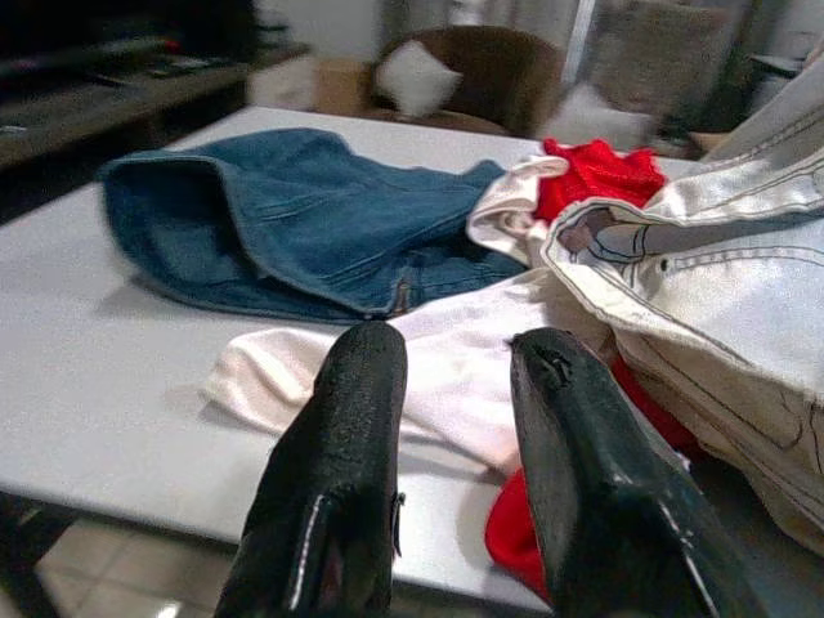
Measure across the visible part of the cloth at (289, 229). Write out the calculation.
Real size ≈ 26.7 cm
Opposite edges: (125, 252), (472, 204)
Size in pixels = √((472 − 125)² + (252 − 204)²) = 350 px
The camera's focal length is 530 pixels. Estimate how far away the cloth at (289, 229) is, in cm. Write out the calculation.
Depth = focal length × real size / size in pixels = 530 × 26.7 / 350 = 40.4 cm
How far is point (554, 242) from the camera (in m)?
0.297
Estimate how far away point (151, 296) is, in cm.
37.6
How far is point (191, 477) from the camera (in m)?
0.259
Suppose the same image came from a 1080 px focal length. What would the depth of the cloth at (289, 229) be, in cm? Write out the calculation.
Depth = focal length × real size / size in pixels = 1080 × 26.7 / 350 = 82.4 cm
